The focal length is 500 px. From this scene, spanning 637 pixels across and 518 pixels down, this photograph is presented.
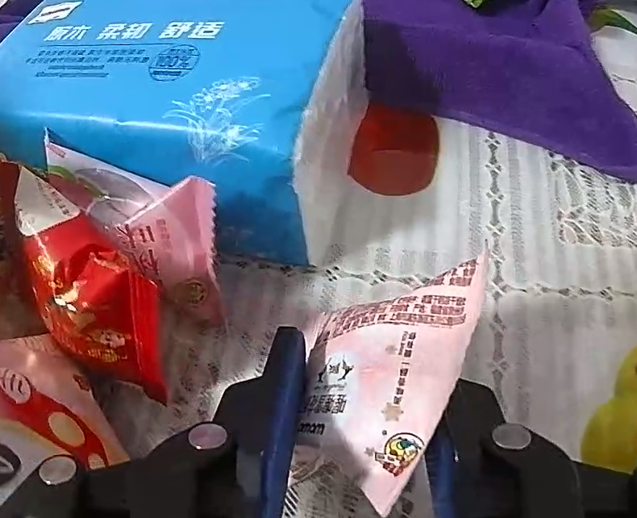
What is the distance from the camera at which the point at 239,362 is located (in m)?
0.152

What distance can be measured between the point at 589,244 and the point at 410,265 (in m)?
0.067

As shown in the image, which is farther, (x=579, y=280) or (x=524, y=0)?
(x=524, y=0)

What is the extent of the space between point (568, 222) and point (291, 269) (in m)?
0.102

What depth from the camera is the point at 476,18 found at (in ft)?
0.753

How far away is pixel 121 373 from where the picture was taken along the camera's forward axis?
5.41 inches

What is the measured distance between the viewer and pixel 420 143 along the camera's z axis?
0.192 metres

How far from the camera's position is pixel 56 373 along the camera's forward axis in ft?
0.404

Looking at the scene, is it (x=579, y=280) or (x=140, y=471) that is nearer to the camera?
(x=140, y=471)

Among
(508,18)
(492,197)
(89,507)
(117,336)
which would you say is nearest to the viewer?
(89,507)

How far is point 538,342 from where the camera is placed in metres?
0.144

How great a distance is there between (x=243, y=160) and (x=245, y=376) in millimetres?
66

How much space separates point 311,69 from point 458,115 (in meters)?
0.085

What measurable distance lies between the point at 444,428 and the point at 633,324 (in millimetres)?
100

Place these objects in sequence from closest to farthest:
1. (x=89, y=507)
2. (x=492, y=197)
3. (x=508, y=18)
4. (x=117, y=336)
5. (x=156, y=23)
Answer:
(x=89, y=507), (x=117, y=336), (x=156, y=23), (x=492, y=197), (x=508, y=18)

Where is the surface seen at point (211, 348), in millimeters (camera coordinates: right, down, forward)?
(-34, 29, 155)

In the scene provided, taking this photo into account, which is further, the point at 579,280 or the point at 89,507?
the point at 579,280

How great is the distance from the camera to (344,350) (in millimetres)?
104

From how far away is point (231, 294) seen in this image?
0.165 metres

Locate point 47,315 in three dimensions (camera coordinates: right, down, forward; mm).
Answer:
(-80, 18, 130)

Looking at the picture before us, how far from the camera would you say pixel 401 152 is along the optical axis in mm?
190

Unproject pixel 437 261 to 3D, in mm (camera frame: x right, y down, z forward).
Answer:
(40, 1, 164)

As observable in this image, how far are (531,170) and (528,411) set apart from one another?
0.310 ft
